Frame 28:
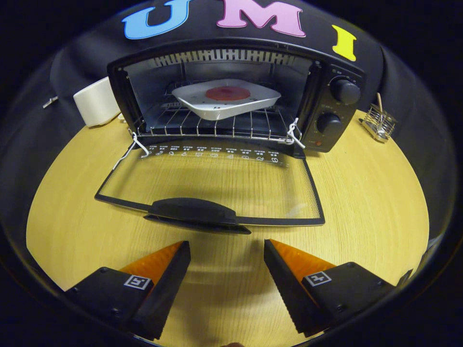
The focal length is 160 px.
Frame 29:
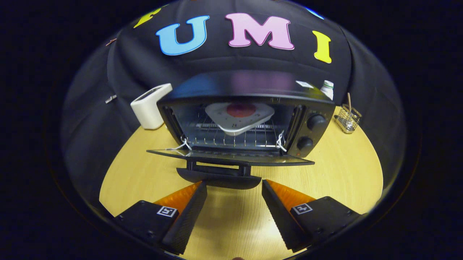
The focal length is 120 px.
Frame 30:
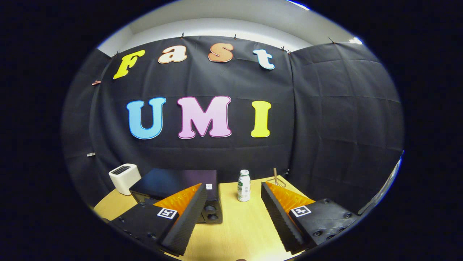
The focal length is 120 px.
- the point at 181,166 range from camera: 78.8 centimetres
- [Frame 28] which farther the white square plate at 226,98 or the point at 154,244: The white square plate at 226,98
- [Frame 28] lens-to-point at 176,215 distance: 14.1 centimetres
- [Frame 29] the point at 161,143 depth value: 36.3 centimetres
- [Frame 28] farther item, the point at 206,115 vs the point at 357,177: The point at 357,177
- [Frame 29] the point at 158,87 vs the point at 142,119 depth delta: 6.9 centimetres
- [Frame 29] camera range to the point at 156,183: 24.1 centimetres
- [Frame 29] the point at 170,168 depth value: 28.0 centimetres
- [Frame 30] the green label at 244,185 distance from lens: 47.6 centimetres
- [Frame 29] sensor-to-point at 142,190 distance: 21.7 centimetres
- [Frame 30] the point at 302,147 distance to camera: 97.3 centimetres
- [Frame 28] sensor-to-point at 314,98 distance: 15.9 centimetres
